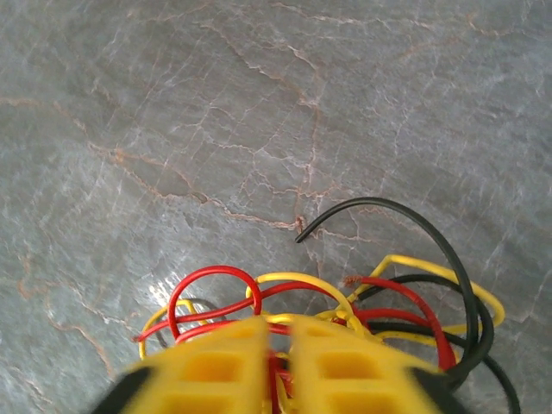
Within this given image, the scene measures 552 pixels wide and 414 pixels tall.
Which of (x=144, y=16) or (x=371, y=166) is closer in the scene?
(x=371, y=166)

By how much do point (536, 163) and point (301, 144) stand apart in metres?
0.109

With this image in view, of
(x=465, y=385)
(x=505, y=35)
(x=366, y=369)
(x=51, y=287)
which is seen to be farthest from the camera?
(x=51, y=287)

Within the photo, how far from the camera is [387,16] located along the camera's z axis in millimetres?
184

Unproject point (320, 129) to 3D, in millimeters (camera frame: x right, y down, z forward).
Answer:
(22, -40, 180)

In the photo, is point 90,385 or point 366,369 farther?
point 90,385

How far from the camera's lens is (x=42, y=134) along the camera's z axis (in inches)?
9.08

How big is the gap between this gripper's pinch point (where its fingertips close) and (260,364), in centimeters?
2.9

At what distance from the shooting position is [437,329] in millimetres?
120

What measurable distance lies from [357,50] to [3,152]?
0.817ft

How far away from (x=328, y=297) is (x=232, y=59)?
0.485ft

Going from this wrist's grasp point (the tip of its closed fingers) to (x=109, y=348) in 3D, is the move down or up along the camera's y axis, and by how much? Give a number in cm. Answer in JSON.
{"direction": "down", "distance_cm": 4.4}

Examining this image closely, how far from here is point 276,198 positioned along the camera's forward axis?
0.584 ft

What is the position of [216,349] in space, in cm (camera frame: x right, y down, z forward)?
(-1.3, 3.1, 7.1)

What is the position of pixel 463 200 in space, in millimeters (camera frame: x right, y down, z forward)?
(85, -2, 155)

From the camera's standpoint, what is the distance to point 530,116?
15.5 centimetres

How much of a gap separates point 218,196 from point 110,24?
0.158 metres

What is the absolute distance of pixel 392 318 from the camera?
15.1 cm

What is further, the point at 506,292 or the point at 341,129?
the point at 341,129

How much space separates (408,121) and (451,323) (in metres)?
0.097

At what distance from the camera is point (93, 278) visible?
196mm

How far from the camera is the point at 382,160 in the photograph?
168 millimetres

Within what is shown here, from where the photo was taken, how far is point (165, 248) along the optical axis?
0.188m

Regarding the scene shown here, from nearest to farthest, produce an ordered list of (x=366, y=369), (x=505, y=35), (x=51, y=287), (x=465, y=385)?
(x=366, y=369) < (x=465, y=385) < (x=505, y=35) < (x=51, y=287)

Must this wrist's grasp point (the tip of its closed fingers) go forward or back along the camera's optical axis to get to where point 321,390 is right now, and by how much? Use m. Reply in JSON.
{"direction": "back", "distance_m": 0.036}

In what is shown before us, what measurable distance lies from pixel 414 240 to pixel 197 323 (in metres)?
0.115

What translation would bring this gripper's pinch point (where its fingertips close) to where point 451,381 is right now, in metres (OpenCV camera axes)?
(0.051, 0.017, 0.005)
